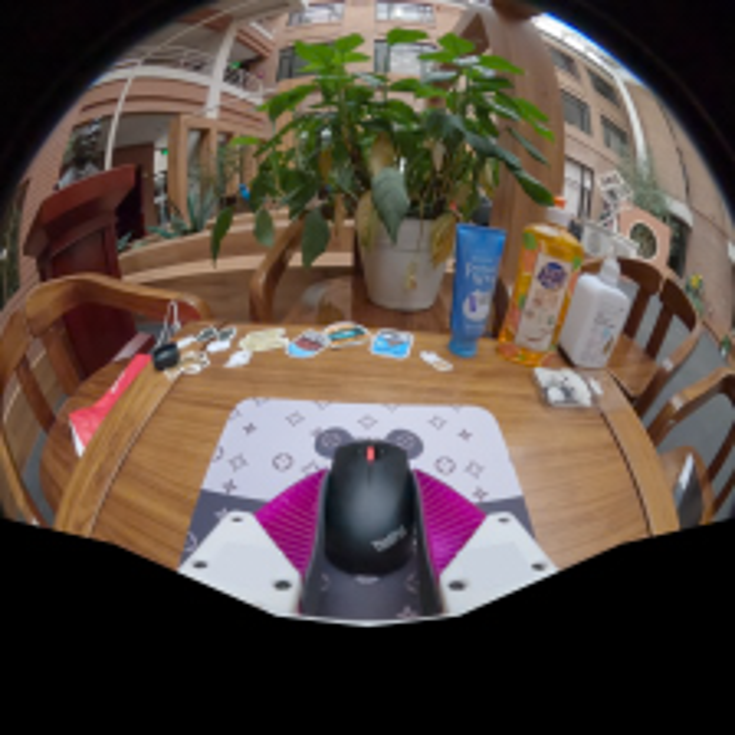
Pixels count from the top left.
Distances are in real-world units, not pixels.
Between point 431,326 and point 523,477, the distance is 0.57 meters.
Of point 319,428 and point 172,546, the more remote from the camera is point 319,428.
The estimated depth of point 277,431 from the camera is 0.24 meters.
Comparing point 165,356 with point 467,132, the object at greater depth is point 467,132.
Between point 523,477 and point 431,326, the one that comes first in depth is point 523,477.
